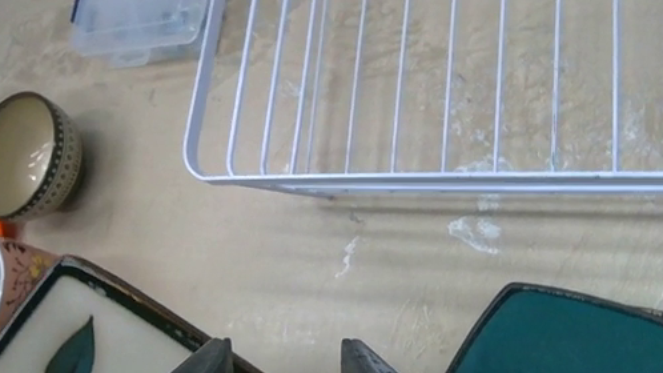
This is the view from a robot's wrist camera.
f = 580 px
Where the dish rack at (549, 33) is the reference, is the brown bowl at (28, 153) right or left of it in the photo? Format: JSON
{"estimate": "left"}
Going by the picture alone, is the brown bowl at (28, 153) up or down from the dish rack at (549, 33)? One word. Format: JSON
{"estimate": "down"}
